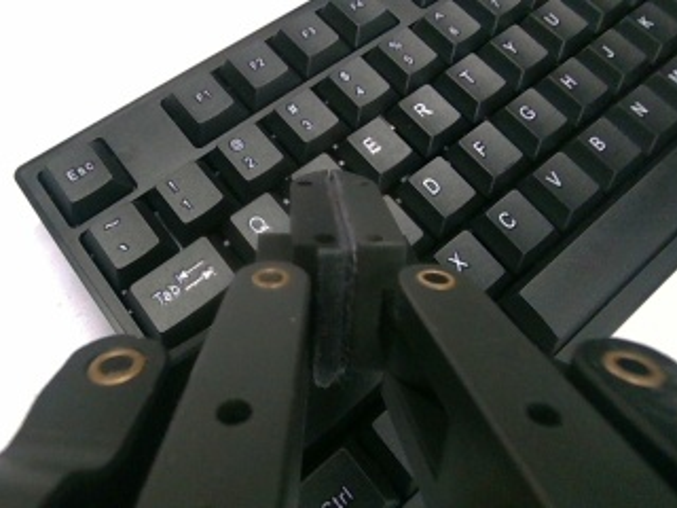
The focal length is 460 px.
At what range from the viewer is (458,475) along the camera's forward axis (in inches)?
2.48

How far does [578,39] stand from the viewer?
15.0 cm

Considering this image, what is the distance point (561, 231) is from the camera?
0.126 meters

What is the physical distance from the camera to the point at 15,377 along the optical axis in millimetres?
110

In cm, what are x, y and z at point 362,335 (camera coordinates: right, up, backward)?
(0.4, -1.6, -8.8)

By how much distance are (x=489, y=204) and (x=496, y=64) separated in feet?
0.156

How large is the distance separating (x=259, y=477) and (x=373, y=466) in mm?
61

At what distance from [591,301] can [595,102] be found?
6.2 cm

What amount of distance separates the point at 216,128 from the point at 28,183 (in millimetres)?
51

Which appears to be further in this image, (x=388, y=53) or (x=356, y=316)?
(x=388, y=53)

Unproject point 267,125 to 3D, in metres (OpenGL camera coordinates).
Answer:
(-0.020, 0.036, -0.127)

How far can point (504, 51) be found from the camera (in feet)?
0.464

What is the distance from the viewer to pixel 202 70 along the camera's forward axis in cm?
12.9

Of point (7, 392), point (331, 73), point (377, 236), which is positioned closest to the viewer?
point (377, 236)

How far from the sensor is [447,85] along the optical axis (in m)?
0.137

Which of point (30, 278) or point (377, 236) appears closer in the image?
point (377, 236)

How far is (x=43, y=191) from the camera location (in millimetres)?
112
